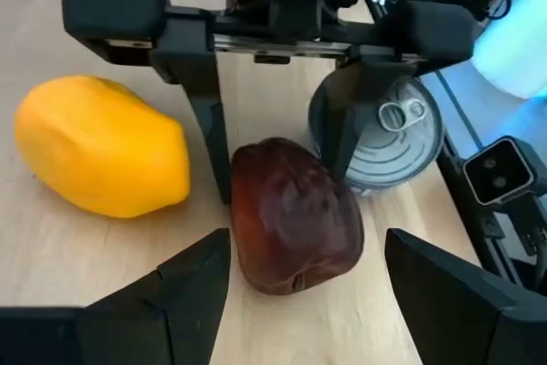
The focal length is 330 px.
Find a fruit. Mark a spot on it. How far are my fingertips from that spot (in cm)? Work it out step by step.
Where the fingertips would meet: at (304, 243), depth ≈ 11.0 cm
Fruit: at (101, 146), depth ≈ 14.6 cm
Forward = object depth - fingertip depth = 14.6 - 11.0 = 3.6 cm
Right of the fingertips ≈ -8.7 cm
Down from the fingertips ≈ -3.7 cm
Total distance = √(forward² + right² + down²) = √(3.6² + (-8.7)² + (-3.7)²) = 10.1 cm
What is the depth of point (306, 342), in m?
0.19
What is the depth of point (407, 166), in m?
0.22
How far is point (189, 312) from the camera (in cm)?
7.0
